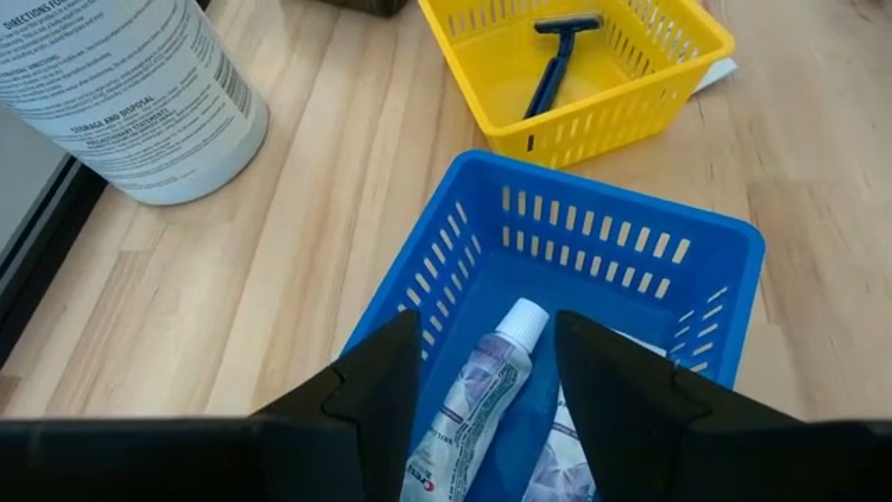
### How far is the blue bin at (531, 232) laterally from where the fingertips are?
26 millimeters right

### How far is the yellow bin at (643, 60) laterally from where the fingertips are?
93 millimeters right

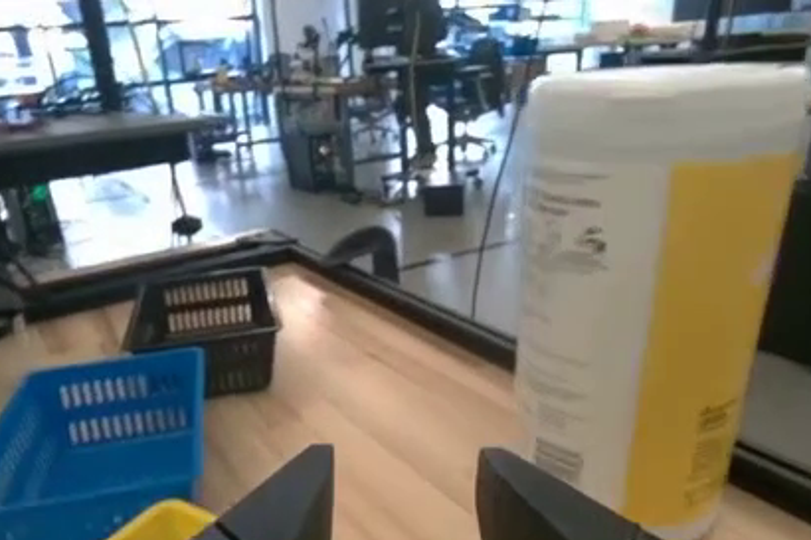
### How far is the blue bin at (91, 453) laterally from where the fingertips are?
184 millimeters left

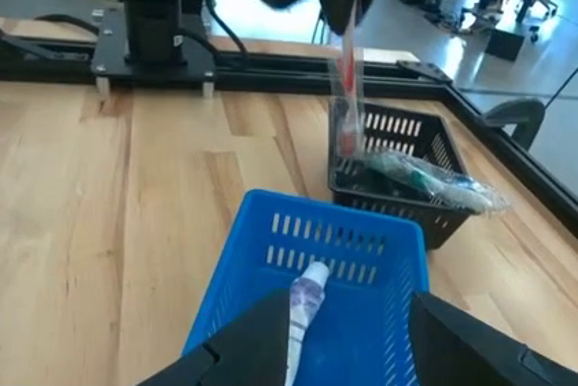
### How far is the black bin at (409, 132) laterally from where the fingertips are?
81 millimeters right

